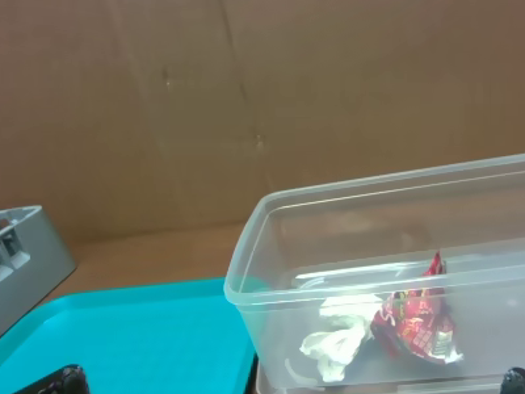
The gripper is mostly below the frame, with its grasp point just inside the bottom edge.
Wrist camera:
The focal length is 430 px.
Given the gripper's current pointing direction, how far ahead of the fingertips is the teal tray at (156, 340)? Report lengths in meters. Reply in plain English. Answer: Something like 0.273 m.
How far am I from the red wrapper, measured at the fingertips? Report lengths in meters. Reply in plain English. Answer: The fingertips are 0.204 m from the red wrapper.
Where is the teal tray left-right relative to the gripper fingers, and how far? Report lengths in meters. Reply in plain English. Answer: Something like 0.138 m left.
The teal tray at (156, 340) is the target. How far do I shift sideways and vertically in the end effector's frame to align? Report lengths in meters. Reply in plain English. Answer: Shift 0.138 m left and 0.205 m down.
